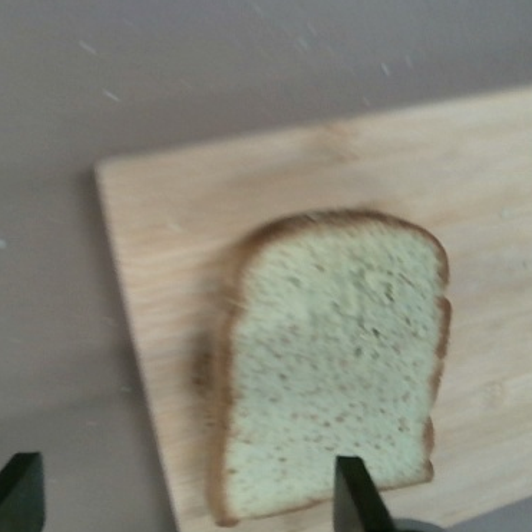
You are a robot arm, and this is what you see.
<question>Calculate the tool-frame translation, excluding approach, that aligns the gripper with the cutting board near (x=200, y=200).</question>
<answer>left by 1 millimetre / up by 81 millimetres</answer>
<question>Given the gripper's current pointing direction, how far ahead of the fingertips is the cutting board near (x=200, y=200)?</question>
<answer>70 millimetres</answer>
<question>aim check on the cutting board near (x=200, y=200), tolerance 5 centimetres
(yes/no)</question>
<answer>no</answer>
